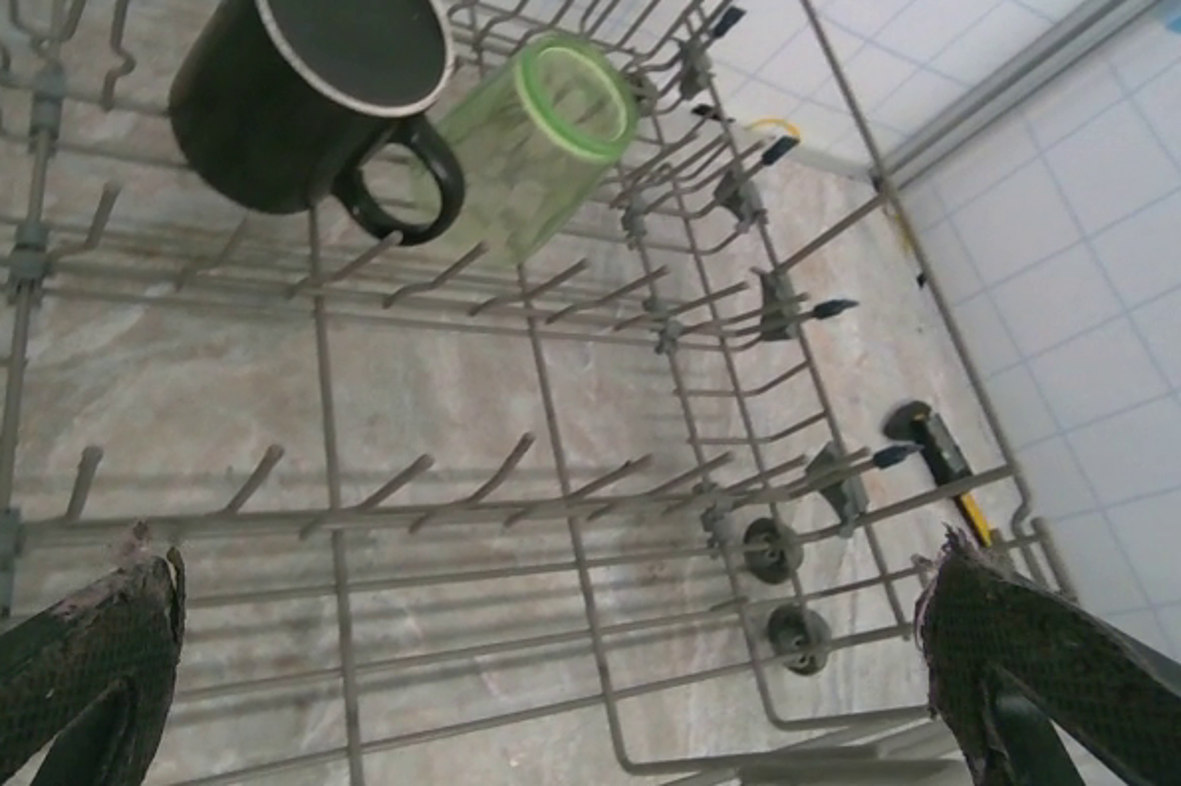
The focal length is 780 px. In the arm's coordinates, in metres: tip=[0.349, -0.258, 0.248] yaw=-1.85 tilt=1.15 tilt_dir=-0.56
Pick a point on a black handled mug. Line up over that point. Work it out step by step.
Black handled mug: pixel (318, 58)
Spot straight below the gripper: (188, 758)
Offset right in the image ≈ -0.030 m (measured in the arm's xy plane; from this camera angle, the point appears right of the landing spot)
Offset up in the image ≈ 0.202 m
Image right, in the arm's axes = (cos(yaw), sin(yaw)) = (cos(-1.85), sin(-1.85)) = (-0.276, -0.961)
Image up, in the arm's axes = (-sin(yaw), cos(yaw)) = (0.961, -0.276)
Move = offset right · image right + offset up · image up = -0.030 · (-0.276, -0.961) + 0.202 · (0.961, -0.276) = (0.202, -0.027) m
New position = tip + move = (0.349, -0.258) + (0.202, -0.027) = (0.551, -0.285) m
Distance to move = √(0.202² + (-0.027)²) = 0.204 m
Lined up already (within 0.02 m)? 0.204 ≥ 0.02, so no
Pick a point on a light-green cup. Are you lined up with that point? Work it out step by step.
Light-green cup: pixel (546, 135)
Spot straight below the gripper: (188, 758)
Offset right in the image ≈ 0.068 m
Offset up in the image ≈ 0.225 m
Image right, in the arm's axes = (cos(yaw), sin(yaw)) = (cos(-1.85), sin(-1.85)) = (-0.276, -0.961)
Image up, in the arm's axes = (-sin(yaw), cos(yaw)) = (0.961, -0.276)
Move = offset right · image right + offset up · image up = 0.068 · (-0.276, -0.961) + 0.225 · (0.961, -0.276) = (0.197, -0.127) m
New position = tip + move = (0.349, -0.258) + (0.197, -0.127) = (0.546, -0.385) m
Distance to move = √(0.197² + (-0.127)²) = 0.234 m
Lined up (within 0.02 m)? 0.234 ≥ 0.02, so no
